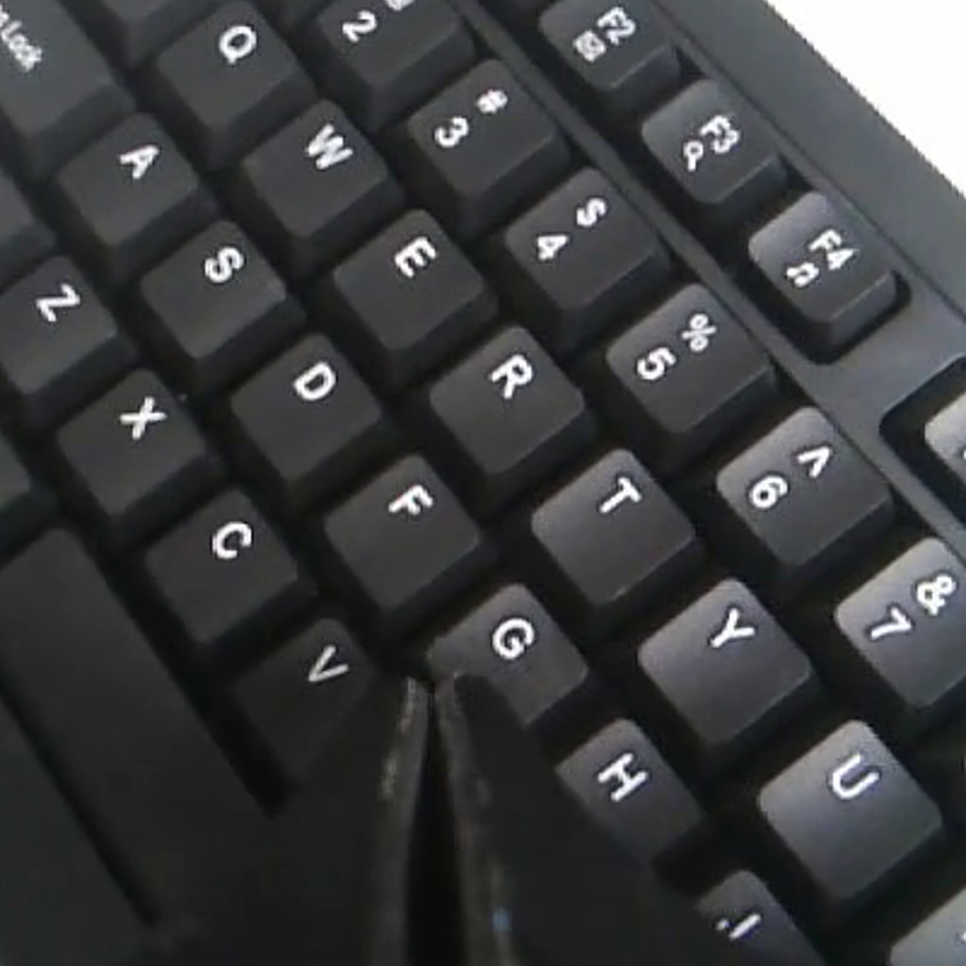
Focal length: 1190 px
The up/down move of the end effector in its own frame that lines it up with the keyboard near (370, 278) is 47 mm up.
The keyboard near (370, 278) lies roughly 64 mm from the fingertips.
